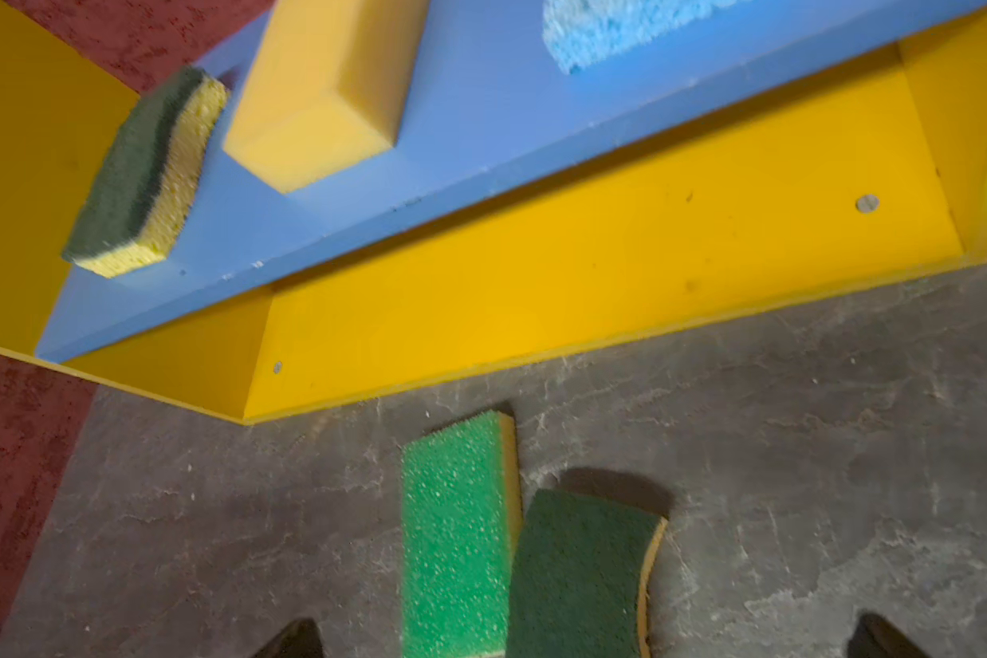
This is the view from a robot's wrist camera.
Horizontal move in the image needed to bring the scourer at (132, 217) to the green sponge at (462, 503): right.
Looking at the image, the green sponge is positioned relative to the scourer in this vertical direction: down.
